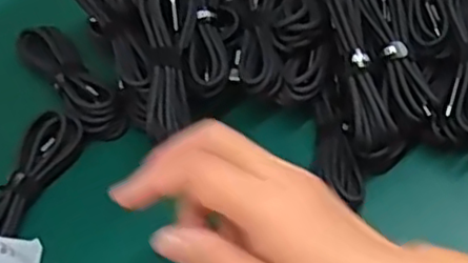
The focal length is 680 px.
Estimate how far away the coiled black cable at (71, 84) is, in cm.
47.4
